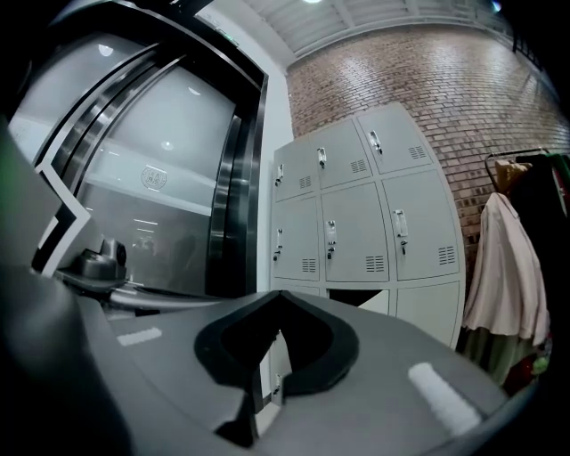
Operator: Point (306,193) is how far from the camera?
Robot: about 70.5 cm
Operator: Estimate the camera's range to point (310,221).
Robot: about 66.1 cm
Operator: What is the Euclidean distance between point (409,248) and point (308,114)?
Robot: about 181.8 cm
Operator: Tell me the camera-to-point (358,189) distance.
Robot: about 54.9 cm
